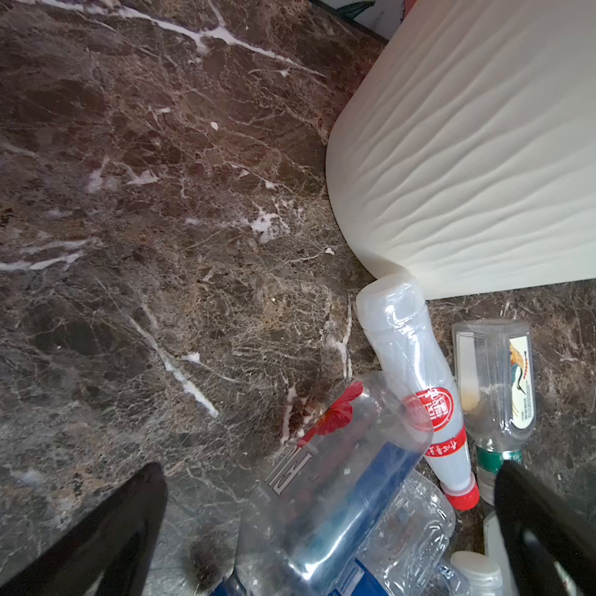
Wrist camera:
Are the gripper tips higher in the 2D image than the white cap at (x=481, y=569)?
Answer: yes
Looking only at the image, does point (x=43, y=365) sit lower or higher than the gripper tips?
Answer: higher
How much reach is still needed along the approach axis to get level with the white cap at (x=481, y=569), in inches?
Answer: 3.4 inches
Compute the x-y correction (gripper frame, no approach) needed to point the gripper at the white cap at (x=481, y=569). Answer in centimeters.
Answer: right 12.6 centimeters and down 23.0 centimeters
